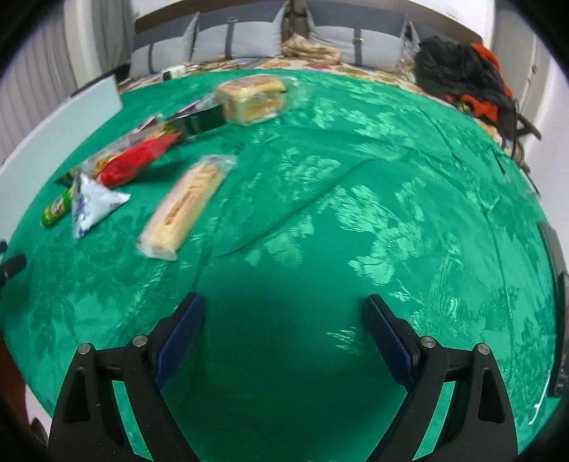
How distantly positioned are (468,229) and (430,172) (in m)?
0.077

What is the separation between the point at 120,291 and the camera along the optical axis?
118mm

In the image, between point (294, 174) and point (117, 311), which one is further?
point (294, 174)

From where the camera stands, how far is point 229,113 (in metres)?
0.231

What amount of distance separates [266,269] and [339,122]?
0.703 ft

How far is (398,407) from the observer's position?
0.078 m

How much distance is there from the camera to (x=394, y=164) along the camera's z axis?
0.633ft

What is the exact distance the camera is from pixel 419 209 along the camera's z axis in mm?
158

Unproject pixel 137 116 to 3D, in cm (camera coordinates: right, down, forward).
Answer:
(-27.5, -23.0, 30.8)

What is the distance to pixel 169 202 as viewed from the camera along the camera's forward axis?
0.467 feet

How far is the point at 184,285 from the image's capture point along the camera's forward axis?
12.2 centimetres

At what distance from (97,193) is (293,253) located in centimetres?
17.2

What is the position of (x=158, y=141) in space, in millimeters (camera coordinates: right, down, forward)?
(-101, -77, 147)

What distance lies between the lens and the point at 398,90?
15.15 inches

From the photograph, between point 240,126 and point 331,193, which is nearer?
point 331,193

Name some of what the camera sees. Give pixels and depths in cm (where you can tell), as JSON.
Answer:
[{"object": "silver triangular pouch", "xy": [91, 202]}, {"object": "cloth", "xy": [355, 177], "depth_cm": 17.8}, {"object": "long pale biscuit pack", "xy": [185, 208], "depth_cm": 13.9}]

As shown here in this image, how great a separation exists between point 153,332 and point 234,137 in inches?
8.22

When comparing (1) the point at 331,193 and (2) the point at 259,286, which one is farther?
(1) the point at 331,193
